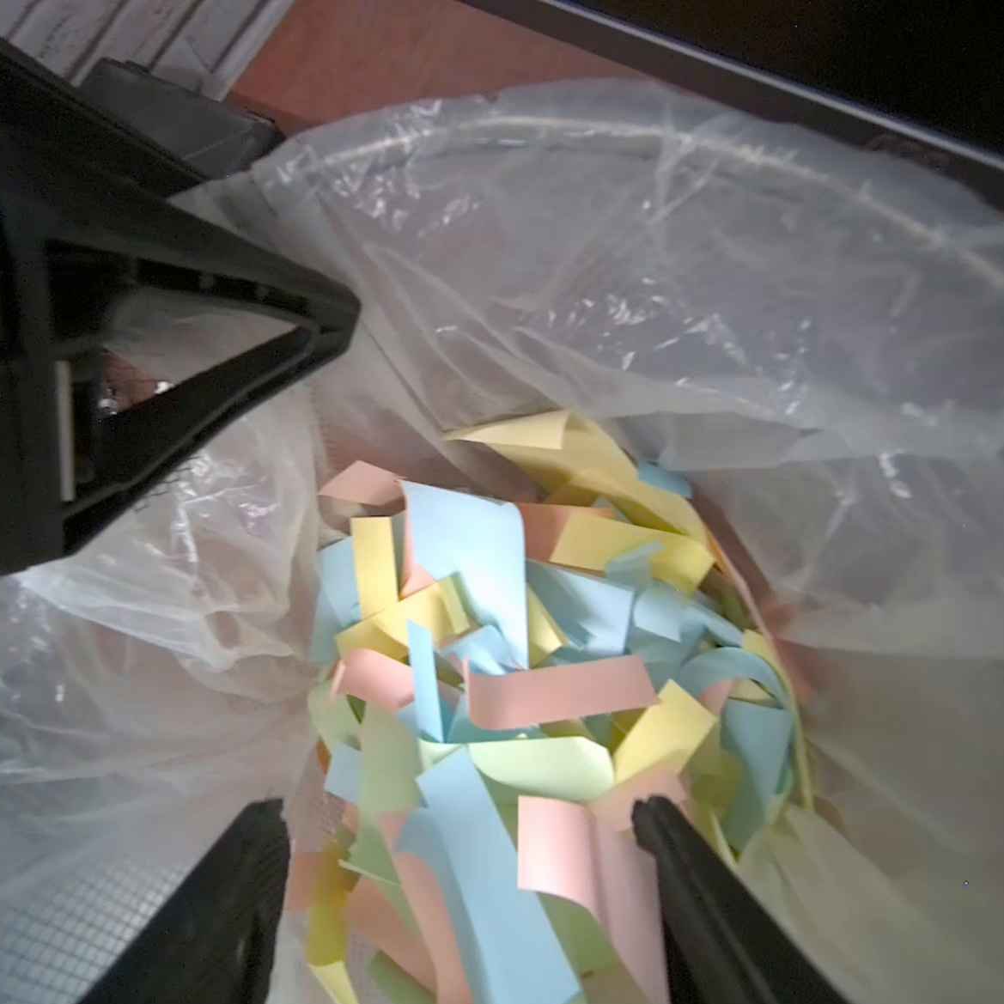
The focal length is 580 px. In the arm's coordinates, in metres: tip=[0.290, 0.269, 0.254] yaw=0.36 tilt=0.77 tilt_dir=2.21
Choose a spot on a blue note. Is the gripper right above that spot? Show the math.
Blue note: at (462, 824)
Spot straight below the gripper: (540, 760)
Gap right in the picture ≈ -0.022 m
Gap up in the picture ≈ -0.017 m
Picture right, in the arm's axes = (cos(yaw), sin(yaw)) = (cos(0.36), sin(0.36)) = (0.936, 0.352)
Picture up, in the arm's axes = (-sin(yaw), cos(yaw)) = (-0.352, 0.936)
Move = gap right × picture right + gap up × picture up = -0.022 × (0.936, 0.352) + (-0.017) × (-0.352, 0.936) = (-0.015, -0.024) m
Target = tip + move = (0.290, 0.269) + (-0.015, -0.024) = (0.275, 0.245) m
Length of the move = √((-0.015)² + (-0.024)²) = 0.028 m
Lined up (within 0.02 m)? 0.028 ≥ 0.02, so no
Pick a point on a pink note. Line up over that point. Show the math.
Pink note: at (559, 692)
Spot straight below the gripper: (540, 760)
Gap right in the picture ≈ 0.006 m
Gap up in the picture ≈ 0.020 m
Picture right, in the arm's axes = (cos(yaw), sin(yaw)) = (cos(0.36), sin(0.36)) = (0.936, 0.352)
Picture up, in the arm's axes = (-sin(yaw), cos(yaw)) = (-0.352, 0.936)
Move = gap right × picture right + gap up × picture up = 0.006 × (0.936, 0.352) + 0.020 × (-0.352, 0.936) = (-0.001, 0.021) m
Target = tip + move = (0.290, 0.269) + (-0.001, 0.021) = (0.289, 0.290) m
Length of the move = √((-0.001)² + 0.021²) = 0.021 m
Lined up already (within 0.02 m)? 0.021 ≥ 0.02, so no
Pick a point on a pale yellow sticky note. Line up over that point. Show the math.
Pale yellow sticky note: at (668, 735)
Spot straight below the gripper: (540, 760)
Gap right in the picture ≈ 0.040 m
Gap up in the picture ≈ 0.007 m
Picture right, in the arm's axes = (cos(yaw), sin(yaw)) = (cos(0.36), sin(0.36)) = (0.936, 0.352)
Picture up, in the arm's axes = (-sin(yaw), cos(yaw)) = (-0.352, 0.936)
Move = gap right × picture right + gap up × picture up = 0.040 × (0.936, 0.352) + 0.007 × (-0.352, 0.936) = (0.035, 0.021) m
Target = tip + move = (0.290, 0.269) + (0.035, 0.021) = (0.325, 0.290) m
Length of the move = √(0.035² + 0.021²) = 0.041 m
Lined up already (within 0.02 m)? 0.041 ≥ 0.02, so no
